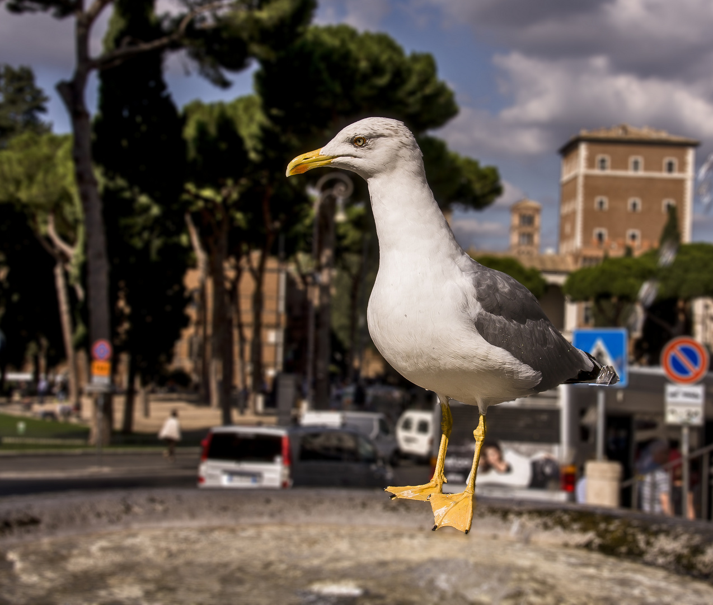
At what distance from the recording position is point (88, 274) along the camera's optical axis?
29.4 metres

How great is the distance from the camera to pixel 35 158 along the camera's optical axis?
46.2 m

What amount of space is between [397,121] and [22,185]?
49.6m

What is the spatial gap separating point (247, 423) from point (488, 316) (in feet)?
134

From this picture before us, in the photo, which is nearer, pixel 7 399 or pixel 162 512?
pixel 162 512

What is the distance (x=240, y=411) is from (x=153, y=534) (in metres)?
36.0

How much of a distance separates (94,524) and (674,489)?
1040 cm

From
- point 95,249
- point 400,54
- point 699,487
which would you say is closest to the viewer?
point 699,487

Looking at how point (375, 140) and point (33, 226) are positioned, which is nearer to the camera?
point (375, 140)

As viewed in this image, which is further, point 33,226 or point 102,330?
point 33,226

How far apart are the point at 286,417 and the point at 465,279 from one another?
29467 millimetres

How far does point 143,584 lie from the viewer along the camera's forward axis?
1080 cm

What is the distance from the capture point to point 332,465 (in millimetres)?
17266

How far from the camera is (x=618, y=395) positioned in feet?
52.1

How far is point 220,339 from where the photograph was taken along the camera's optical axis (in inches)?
1884

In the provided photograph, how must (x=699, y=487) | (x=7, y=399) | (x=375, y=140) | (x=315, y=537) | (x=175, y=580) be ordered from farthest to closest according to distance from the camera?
(x=7, y=399)
(x=699, y=487)
(x=315, y=537)
(x=175, y=580)
(x=375, y=140)

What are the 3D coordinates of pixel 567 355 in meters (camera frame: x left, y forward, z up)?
(-0.30, 1.17, -0.07)

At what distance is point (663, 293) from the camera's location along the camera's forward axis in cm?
5991

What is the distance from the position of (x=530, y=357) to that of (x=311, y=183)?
3401cm

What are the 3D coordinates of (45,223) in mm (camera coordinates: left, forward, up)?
(17807, 47750, 4496)

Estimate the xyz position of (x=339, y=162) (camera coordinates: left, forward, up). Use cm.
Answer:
(2, 104, 17)

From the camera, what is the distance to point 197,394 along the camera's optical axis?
70625 mm

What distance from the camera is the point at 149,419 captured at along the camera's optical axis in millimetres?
45438
